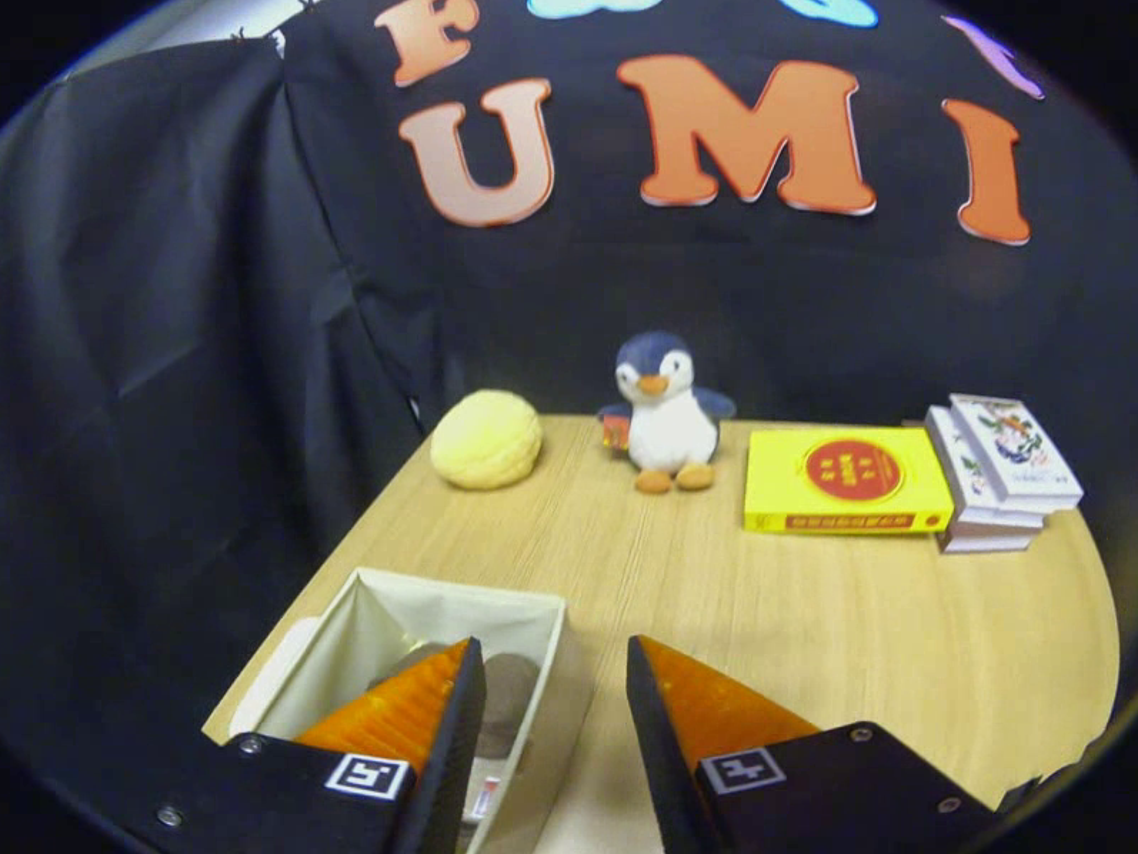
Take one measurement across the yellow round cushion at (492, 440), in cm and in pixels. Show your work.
True span ≈ 16.7 cm
Edge pixels: (429, 440), (543, 440)
Span in pixels = 543 - 429 = 114 px
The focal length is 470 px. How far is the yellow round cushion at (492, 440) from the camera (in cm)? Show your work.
Distance from the camera = focal length * true span / span in pixels = 470 * 16.7 / 114 = 68.9 cm
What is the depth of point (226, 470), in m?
0.82
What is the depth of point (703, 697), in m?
0.10
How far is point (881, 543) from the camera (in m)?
0.46
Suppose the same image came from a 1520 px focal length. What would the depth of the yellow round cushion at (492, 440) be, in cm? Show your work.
Distance from the camera = focal length * true span / span in pixels = 1520 * 16.7 / 114 = 222.7 cm
